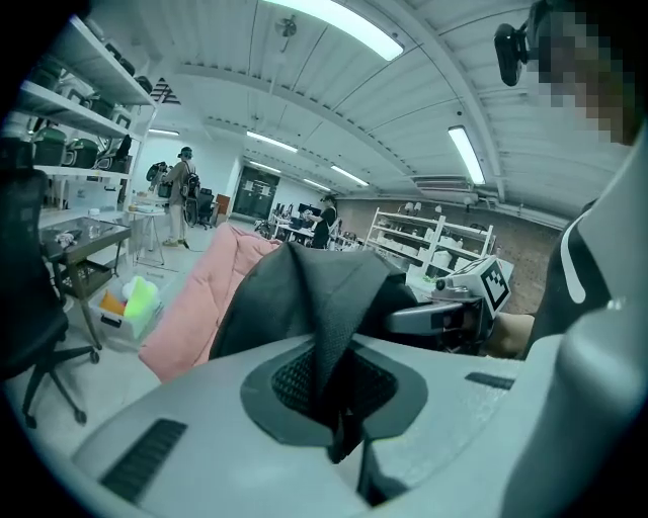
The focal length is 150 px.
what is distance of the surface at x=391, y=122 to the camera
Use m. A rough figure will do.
about 1.9 m

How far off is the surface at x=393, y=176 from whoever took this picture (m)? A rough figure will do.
about 3.7 m

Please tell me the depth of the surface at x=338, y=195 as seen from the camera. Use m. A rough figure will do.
about 5.5 m

